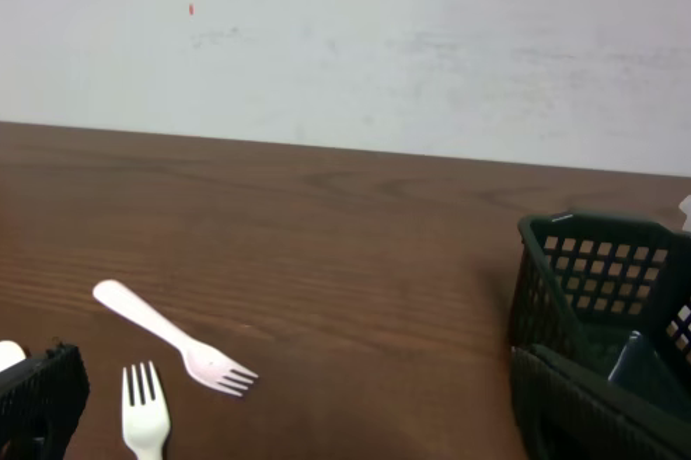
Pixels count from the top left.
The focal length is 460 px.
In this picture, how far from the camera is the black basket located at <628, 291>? About 32.8 cm
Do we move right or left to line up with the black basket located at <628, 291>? Right
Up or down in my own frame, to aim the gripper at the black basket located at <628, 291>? Down
